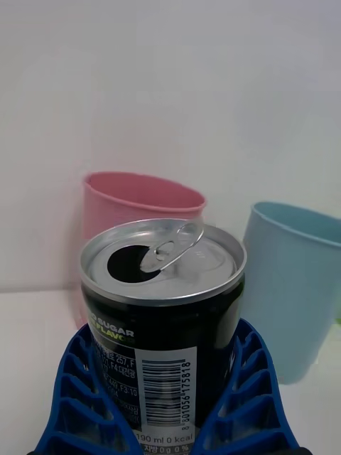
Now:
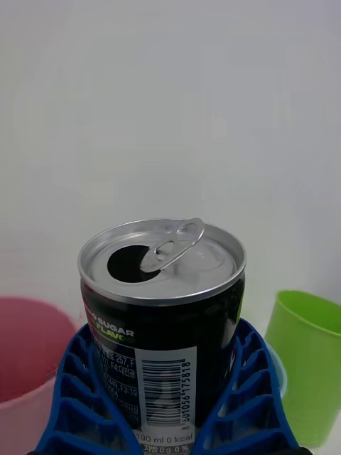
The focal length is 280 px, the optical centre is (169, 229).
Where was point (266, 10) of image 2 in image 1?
out of view
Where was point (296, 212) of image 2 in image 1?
out of view
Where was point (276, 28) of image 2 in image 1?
out of view
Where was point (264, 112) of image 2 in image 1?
out of view
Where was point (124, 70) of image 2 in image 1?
out of view
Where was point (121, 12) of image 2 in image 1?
out of view
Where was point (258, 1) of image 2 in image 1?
out of view
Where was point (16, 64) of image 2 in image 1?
out of view
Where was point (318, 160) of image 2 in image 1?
out of view
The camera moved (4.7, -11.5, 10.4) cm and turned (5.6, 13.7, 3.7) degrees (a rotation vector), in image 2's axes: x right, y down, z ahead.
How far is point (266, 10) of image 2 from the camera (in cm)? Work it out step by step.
Match in image 1: out of view, so can't triangulate
Depth ≈ 45.1 cm
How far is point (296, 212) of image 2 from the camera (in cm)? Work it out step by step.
Match in image 1: out of view, so can't triangulate
Depth ≈ 66.2 cm
